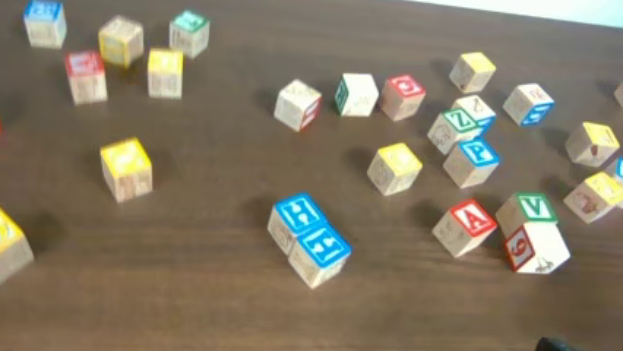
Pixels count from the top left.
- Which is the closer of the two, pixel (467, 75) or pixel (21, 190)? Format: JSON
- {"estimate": "pixel (21, 190)"}
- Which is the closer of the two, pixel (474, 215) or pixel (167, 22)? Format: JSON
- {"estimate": "pixel (474, 215)"}
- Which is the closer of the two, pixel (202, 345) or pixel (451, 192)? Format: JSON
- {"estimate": "pixel (202, 345)"}
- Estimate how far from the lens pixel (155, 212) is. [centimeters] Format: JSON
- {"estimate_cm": 36.2}
